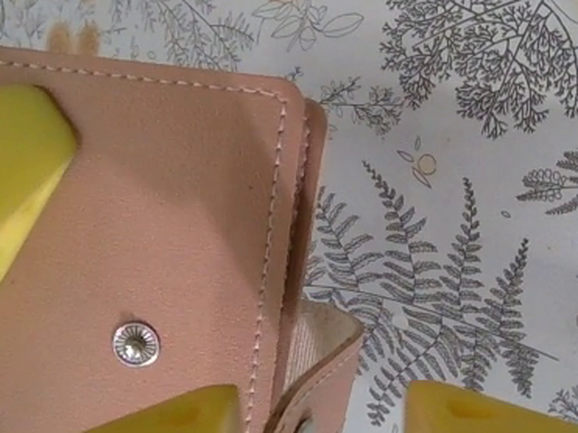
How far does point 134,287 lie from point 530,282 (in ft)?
0.419

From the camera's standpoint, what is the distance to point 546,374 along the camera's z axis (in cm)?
18.6

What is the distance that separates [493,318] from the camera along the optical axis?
0.198 meters

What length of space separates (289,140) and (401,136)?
12.2 centimetres

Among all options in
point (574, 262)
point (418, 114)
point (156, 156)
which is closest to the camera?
point (156, 156)

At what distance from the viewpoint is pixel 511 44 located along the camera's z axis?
18.9cm

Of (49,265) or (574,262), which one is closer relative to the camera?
(49,265)

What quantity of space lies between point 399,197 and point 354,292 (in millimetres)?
43

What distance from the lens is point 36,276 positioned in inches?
4.65

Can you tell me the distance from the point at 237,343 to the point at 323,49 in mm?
163

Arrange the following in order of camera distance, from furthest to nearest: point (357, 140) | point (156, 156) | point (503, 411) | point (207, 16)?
1. point (207, 16)
2. point (357, 140)
3. point (156, 156)
4. point (503, 411)

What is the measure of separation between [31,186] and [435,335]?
0.152 meters

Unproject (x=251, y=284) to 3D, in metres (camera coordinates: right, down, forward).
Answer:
(-0.007, 0.012, 0.111)

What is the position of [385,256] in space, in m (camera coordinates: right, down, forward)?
(0.036, 0.015, 0.227)

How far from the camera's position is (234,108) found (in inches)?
4.21

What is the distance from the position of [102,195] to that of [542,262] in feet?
0.443

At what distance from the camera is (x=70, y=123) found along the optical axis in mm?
111

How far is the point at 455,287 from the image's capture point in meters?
0.207

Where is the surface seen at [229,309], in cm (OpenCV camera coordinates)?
(-1.1, 1.7, 11.2)

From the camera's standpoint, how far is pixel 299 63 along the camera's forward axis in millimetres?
254

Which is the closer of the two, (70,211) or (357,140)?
(70,211)

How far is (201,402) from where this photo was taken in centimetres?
8.5

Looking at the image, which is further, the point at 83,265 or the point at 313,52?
the point at 313,52
